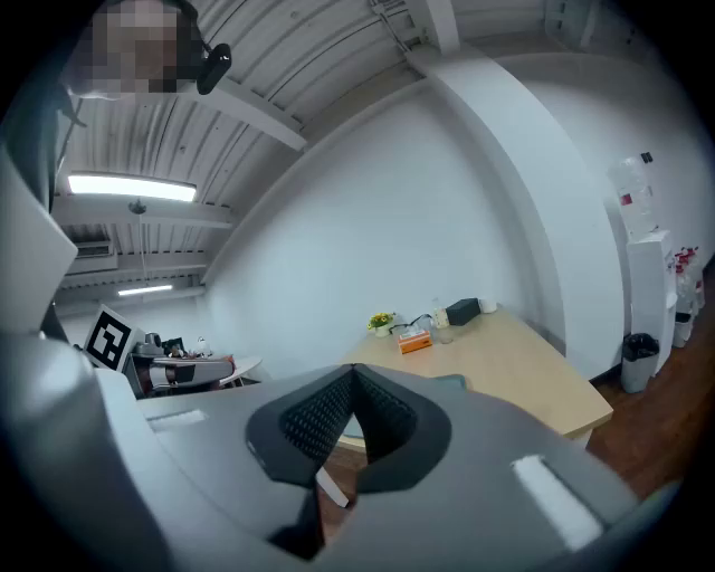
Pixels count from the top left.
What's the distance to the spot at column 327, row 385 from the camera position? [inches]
The spot at column 327, row 385 sits about 3.3 inches away.
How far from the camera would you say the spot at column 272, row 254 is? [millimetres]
Depth: 1891 millimetres.
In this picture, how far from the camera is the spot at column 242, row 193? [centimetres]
Somewhere near 201.7 centimetres.
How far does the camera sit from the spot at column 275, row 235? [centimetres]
Maybe 183.4 centimetres.
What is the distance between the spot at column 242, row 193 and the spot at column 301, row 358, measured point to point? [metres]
Best guess: 2.434 metres.
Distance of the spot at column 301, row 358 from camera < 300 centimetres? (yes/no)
yes
